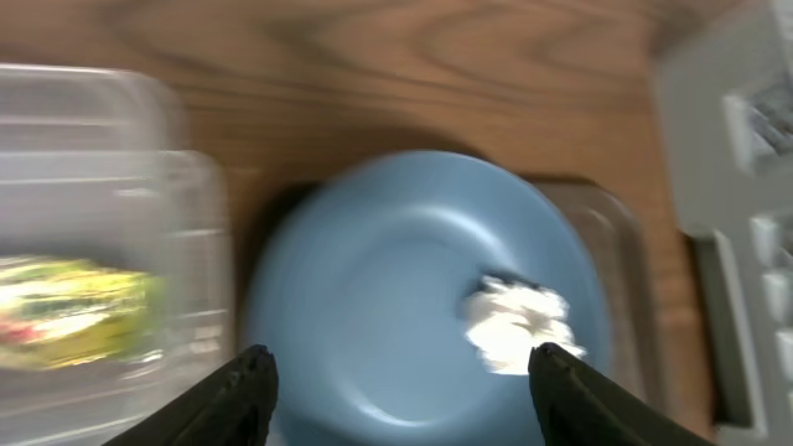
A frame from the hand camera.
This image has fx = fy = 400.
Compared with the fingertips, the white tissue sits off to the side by 7.4 centimetres to the right.
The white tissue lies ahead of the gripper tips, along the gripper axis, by 13.3 centimetres.
